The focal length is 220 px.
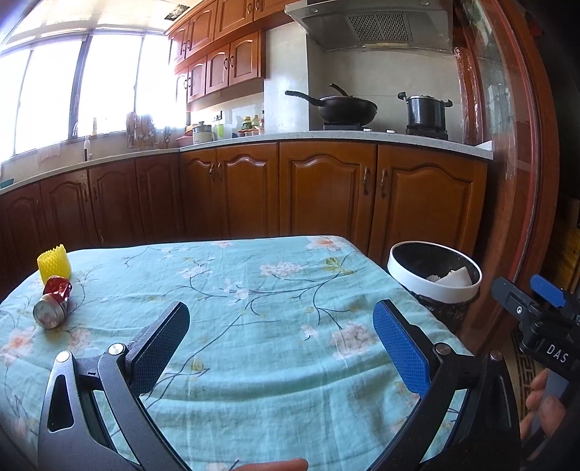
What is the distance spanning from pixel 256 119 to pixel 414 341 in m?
1.847

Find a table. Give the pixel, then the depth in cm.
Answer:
[254, 290], 33.5 cm

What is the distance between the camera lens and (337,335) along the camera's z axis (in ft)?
0.780

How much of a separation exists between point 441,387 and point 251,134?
1629 millimetres

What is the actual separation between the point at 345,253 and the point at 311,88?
1.141 meters

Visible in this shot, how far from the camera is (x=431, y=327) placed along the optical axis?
0.729 feet

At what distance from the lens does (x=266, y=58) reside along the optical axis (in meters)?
1.162

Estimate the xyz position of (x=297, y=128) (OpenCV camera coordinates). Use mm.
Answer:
(105, -657, 1220)

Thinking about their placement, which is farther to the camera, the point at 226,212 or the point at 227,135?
the point at 227,135

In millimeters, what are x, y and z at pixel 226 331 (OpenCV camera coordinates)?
(-65, 113, 250)

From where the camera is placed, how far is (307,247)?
1.563 feet

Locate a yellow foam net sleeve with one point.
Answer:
(54, 263)

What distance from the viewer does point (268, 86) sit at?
48.70 inches

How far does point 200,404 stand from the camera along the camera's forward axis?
0.151m

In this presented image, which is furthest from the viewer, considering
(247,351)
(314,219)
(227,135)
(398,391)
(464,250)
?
(227,135)

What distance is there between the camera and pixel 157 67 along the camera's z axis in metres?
1.578

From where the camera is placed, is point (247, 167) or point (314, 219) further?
point (247, 167)

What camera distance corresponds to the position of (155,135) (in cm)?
158.9

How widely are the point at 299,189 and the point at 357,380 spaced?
35.59 inches

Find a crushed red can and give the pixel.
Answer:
(53, 303)
